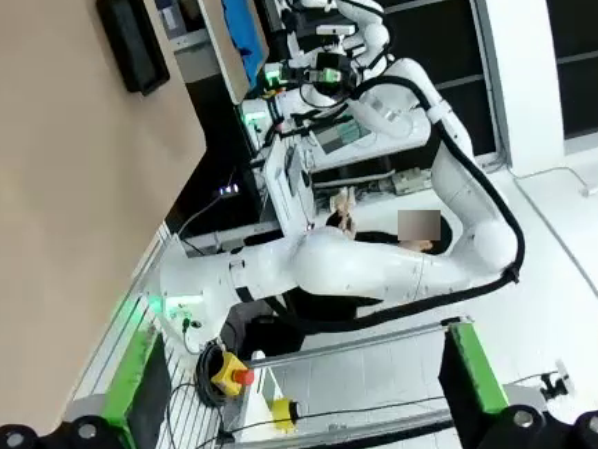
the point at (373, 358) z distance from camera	3.58 m
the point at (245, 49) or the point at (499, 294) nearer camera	the point at (245, 49)
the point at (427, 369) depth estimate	3.31 m
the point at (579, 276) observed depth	3.33 m
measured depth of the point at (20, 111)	0.48 m
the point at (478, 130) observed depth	4.94 m
